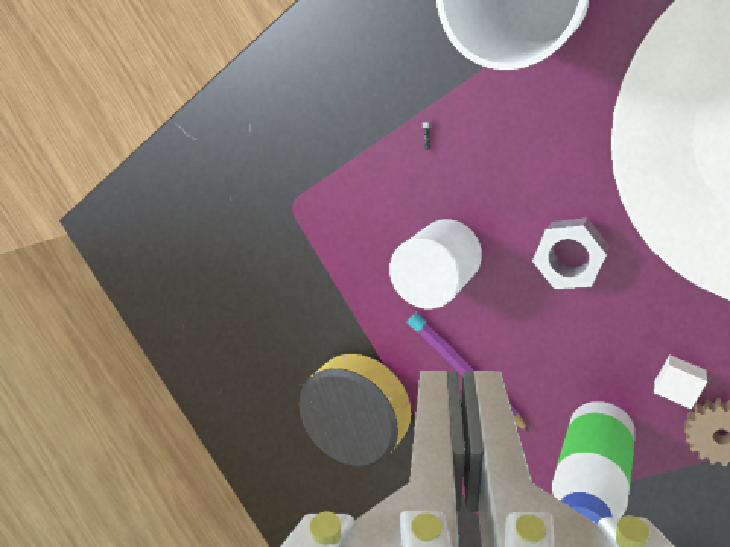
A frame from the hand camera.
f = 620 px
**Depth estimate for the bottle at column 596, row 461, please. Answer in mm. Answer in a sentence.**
Measured from the camera, the bottle at column 596, row 461 is 352 mm away.

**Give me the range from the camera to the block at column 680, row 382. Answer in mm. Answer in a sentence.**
In camera coordinates, the block at column 680, row 382 has a depth of 369 mm.

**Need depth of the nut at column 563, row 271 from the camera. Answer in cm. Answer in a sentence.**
The camera is separated from the nut at column 563, row 271 by 38.3 cm.

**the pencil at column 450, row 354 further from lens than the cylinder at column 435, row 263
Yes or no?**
yes

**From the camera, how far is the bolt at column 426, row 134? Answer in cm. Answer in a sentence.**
Looking through the camera, the bolt at column 426, row 134 is about 40.2 cm away.

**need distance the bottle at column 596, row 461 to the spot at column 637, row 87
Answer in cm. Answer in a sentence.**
Between the bottle at column 596, row 461 and the spot at column 637, row 87, the distance is 21.2 cm.

